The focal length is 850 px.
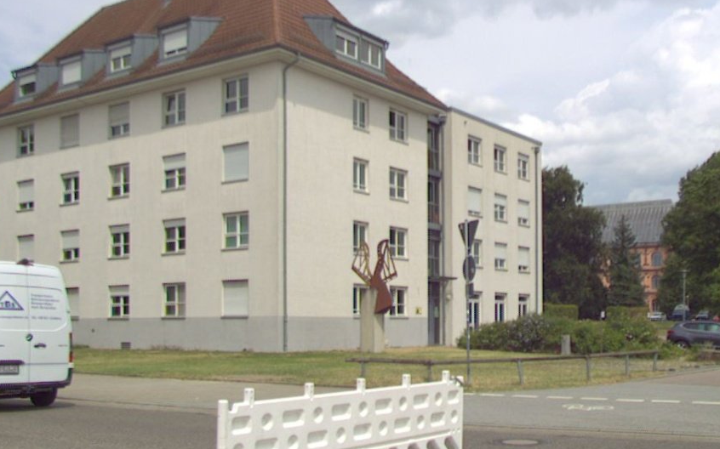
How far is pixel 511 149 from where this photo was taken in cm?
4955

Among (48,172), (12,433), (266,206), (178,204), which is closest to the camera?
(12,433)

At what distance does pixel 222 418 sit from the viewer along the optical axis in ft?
46.9

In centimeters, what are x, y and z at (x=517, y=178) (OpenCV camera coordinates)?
(925, -263, 4974)

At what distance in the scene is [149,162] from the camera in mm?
38448

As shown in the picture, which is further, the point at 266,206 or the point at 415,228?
the point at 415,228

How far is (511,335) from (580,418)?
2445 centimetres

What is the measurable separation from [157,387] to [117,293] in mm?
19660

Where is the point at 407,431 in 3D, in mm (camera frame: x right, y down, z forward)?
(668, 2801, 11580)

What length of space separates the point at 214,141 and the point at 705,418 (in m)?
26.8

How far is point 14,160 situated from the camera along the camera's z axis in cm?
4510

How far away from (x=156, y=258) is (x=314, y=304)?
777 cm

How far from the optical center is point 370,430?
1199cm

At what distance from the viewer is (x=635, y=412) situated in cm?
1368

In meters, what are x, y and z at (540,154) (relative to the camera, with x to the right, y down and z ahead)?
(11.16, -4.21, 52.44)

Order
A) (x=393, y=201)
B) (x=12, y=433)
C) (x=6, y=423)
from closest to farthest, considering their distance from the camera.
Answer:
(x=12, y=433) < (x=6, y=423) < (x=393, y=201)

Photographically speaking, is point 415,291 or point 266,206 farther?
point 415,291

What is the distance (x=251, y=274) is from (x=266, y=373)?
11.5 metres

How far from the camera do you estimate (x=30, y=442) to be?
10.9 metres

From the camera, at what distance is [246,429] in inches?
484

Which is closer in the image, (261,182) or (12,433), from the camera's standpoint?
(12,433)

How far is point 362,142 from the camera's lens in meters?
38.1

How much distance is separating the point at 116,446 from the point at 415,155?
3210 cm
